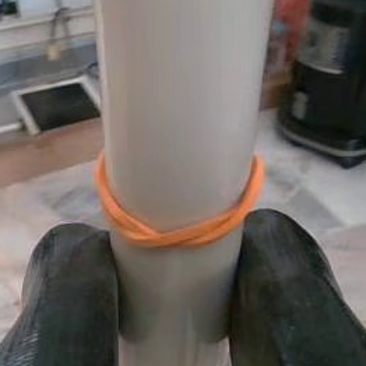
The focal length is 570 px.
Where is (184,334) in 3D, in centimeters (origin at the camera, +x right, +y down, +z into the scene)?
(0.0, 2.4, 9.0)

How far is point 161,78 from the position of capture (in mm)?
66

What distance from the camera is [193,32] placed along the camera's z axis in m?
0.064

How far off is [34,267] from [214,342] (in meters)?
0.033

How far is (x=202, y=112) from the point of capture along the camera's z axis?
68 millimetres

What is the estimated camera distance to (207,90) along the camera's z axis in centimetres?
6.7

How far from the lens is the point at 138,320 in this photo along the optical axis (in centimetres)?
8.9

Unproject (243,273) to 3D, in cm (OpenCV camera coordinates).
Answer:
(0.9, 1.4, 8.6)

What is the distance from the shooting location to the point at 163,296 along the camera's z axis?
0.274 ft

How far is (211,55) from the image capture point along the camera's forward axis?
66 millimetres

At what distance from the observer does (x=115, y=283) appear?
80 mm
